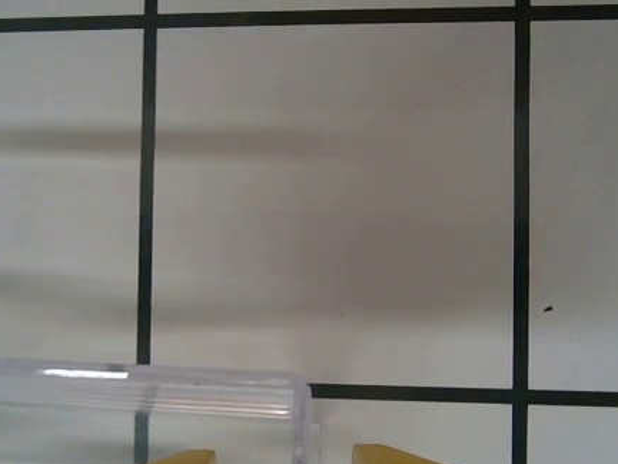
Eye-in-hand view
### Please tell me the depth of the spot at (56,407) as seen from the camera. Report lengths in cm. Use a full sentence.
From where the picture was taken, the spot at (56,407) is about 14.9 cm away.

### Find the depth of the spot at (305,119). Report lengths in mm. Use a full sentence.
Measured from the camera, the spot at (305,119) is 154 mm away.

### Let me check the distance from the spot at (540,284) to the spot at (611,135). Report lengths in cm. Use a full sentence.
A straight line from the spot at (540,284) to the spot at (611,135) would be 4.3 cm long.

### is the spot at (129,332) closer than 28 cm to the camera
yes

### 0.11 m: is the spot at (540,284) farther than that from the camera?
yes

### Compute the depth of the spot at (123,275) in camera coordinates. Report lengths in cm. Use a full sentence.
From where the picture was taken, the spot at (123,275) is about 15.2 cm away.

